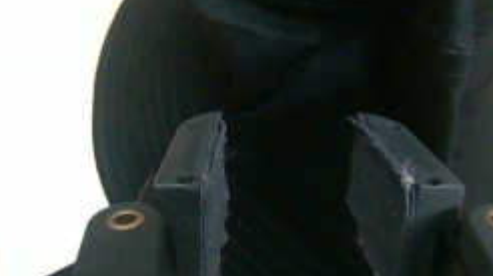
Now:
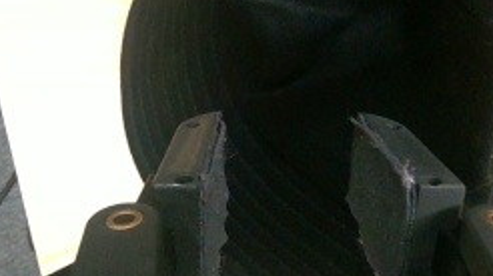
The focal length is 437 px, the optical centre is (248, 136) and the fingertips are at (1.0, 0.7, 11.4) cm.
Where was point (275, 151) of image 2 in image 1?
[242, 175]
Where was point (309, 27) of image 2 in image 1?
[279, 51]
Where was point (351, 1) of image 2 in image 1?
[319, 28]
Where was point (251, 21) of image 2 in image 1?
[224, 42]
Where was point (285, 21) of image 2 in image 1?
[256, 44]
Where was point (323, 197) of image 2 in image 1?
[286, 224]
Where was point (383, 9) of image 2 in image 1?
[349, 37]
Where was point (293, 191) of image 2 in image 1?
[258, 216]
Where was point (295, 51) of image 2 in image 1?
[263, 73]
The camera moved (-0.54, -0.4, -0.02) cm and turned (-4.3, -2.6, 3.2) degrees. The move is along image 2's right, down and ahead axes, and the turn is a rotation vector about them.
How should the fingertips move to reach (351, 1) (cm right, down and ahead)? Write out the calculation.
In image 1: (319, 28)
Lens distortion: small
With the camera's turn undone = (319, 28) rotated by (4.3, 2.6, -3.2) degrees = (334, -13)
Shift in x = 334 - 351 = -17 px
Pixels from centre = 334 - 248 = 86 px
Depth = (focal length * move right - pixels from centre * move ahead) / shift = (437 * (-0.54) - 86 * (-0.02)) / (-17) = (-235.98 - (-1.72)) / (-17) = -234.26 / (-17) = 13.8 cm
Right of the camera = (x - centre x) * depth / focal length = (351 - 248) * 13.8 / 437 = 3.3 cm
Down from the camera = (y - centre y) * depth / focal length = (1 - 136) * 13.8 / 437 = -4.3 cm
From the fingertips = (right, down, depth) - fingertips = (3.3, -4.3, 13.8) - (1.0, 0.7, 11.4) = (2.3, -5.0, 2.4) cm
Between the fingers? no
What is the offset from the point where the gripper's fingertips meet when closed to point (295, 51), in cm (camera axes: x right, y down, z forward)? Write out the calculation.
In image 1: (263, 73)
Lens distortion: small
With the camera's turn undone = (263, 73) rotated by (4.3, 2.6, -3.2) degrees = (279, 38)
Shift in x = 279 - 295 = -16 px
Pixels from centre = 279 - 248 = 31 px
Depth = (focal length * move right - pixels from centre * move ahead) / shift = (437 * (-0.54) - 31 * (-0.02)) / (-16) = (-235.98 - (-0.62)) / (-16) = -235.36 / (-16) = 14.7 cm
Right of the camera = (x - centre x) * depth / focal length = (295 - 248) * 14.7 / 437 = 1.6 cm
Down from the camera = (y - centre y) * depth / focal length = (51 - 136) * 14.7 / 437 = -2.9 cm
From the fingertips = (right, down, depth) - fingertips = (1.6, -2.9, 14.7) - (1.0, 0.7, 11.4) = (0.6, -3.6, 3.3) cm
Between the fingers? no
